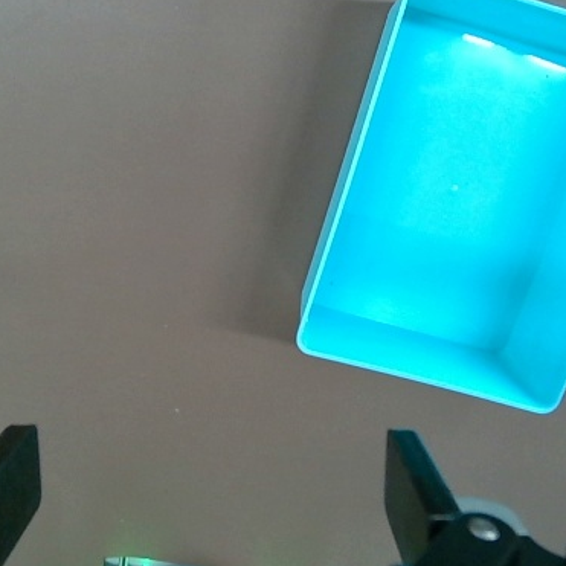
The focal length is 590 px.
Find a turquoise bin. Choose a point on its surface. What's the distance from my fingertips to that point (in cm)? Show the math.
Where the fingertips would meet: at (218, 443), depth ≈ 16.4 cm
Turquoise bin: at (519, 122), depth ≈ 55.6 cm
Forward = object depth − fingertip depth = 55.6 − 16.4 = 39.2 cm
Right of the fingertips ≈ 25.9 cm
Down from the fingertips ≈ -15.9 cm
Straight-line distance = √(forward² + right² + down²) = √(39.2² + 25.9² + (-15.9)²) = 49.6 cm
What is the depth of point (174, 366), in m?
0.616
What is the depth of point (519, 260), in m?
0.586
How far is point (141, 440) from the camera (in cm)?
63.6
